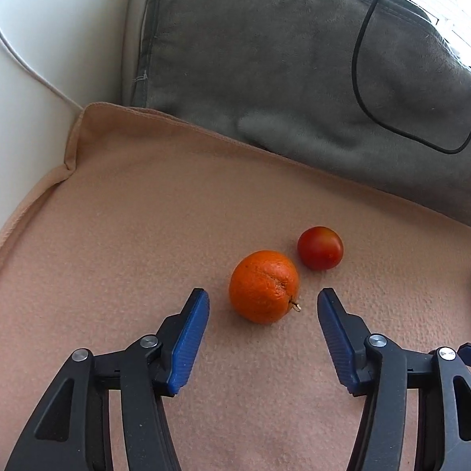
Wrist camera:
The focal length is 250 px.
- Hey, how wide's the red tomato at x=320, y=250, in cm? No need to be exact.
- It's about 3 centimeters across.
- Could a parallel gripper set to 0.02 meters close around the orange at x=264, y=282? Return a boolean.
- false
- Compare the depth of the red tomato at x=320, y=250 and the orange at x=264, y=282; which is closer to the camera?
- The nearer one is the orange.
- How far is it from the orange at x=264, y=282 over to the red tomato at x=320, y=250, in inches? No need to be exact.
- They're about 2 inches apart.
